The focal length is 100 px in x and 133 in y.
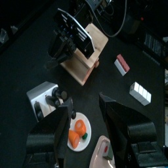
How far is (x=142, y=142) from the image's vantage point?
72 millimetres

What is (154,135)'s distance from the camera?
0.07 metres

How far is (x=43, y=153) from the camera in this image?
0.225 ft

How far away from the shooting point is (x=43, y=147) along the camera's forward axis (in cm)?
6.8

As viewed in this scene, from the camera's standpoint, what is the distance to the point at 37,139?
6.9cm

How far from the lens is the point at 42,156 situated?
0.07m
